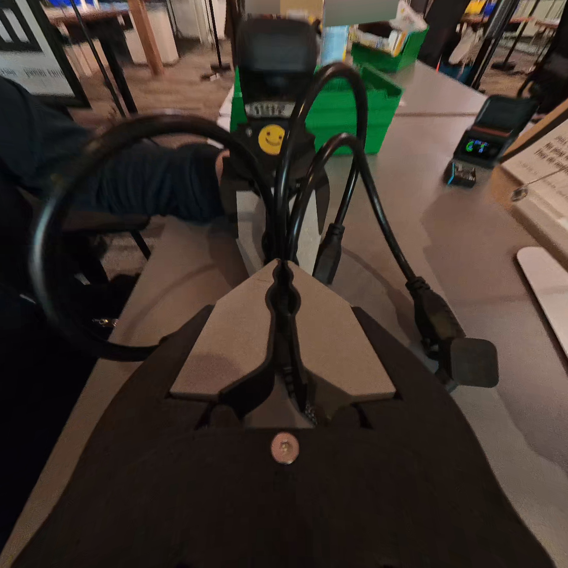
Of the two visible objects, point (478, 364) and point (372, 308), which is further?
point (372, 308)

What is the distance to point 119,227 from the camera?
43.5 centimetres

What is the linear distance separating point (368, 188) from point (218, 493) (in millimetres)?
228

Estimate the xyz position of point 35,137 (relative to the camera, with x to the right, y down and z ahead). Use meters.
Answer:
(-0.296, -0.174, 0.283)

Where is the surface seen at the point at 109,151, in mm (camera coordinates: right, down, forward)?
(-61, -46, 83)

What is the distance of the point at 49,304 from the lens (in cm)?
8.5

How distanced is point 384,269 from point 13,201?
45.1 centimetres

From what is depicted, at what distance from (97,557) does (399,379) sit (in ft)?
0.233

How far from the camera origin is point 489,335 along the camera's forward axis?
0.733ft

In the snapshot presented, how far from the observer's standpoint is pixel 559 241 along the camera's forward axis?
172 mm

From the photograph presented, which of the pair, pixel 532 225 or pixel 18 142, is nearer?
pixel 532 225

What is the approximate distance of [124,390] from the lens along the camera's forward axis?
0.065 metres

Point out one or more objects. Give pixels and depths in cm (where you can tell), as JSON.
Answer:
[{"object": "lit screen", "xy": [479, 147], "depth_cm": 41.9}, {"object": "printed sheet", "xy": [547, 172], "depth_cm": 20.5}, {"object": "cords", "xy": [362, 106]}, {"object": "thin black cord", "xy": [289, 353]}]

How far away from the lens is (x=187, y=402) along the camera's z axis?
0.062m

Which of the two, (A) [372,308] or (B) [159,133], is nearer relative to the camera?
(B) [159,133]

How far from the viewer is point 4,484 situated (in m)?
0.274

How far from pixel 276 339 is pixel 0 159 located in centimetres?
38.5

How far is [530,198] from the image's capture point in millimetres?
196
